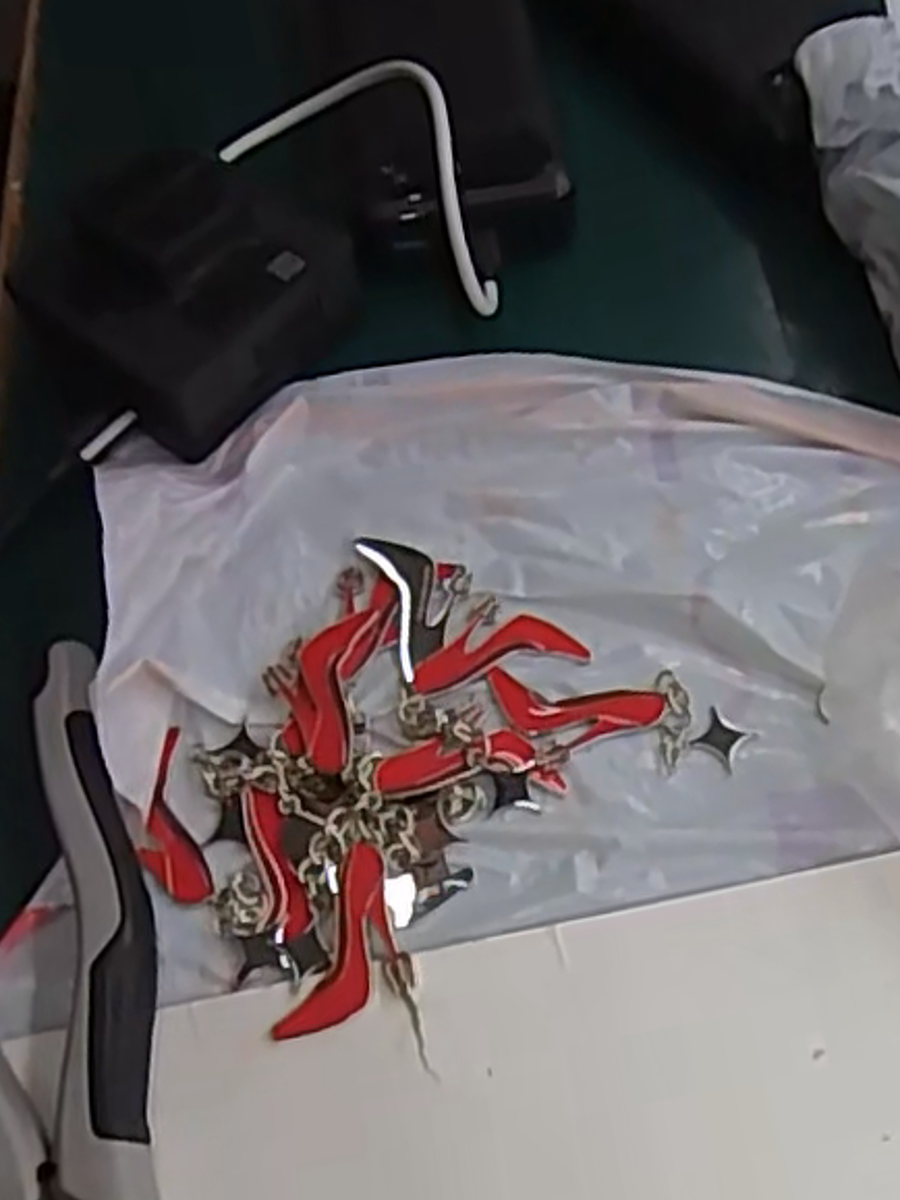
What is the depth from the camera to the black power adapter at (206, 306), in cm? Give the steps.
Edges: (110, 412), (331, 224)
Real size across the line of sight ≈ 8.5 cm
Apparent size = √((331 - 110)² + (412 - 224)²) = 290 px
Focal length ≈ 1200 px
Depth = focal length × real size / apparent size = 1200 × 8.5 / 290 = 35.2 cm
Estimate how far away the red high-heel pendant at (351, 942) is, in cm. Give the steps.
Edges: (370, 843), (286, 1040)
Real size across the line of sight ≈ 5.0 cm
Apparent size = √((370 - 286)² + (1040 - 843)²) = 214 px
Depth = focal length × real size / apparent size = 1200 × 5.0 / 214 = 28.0 cm
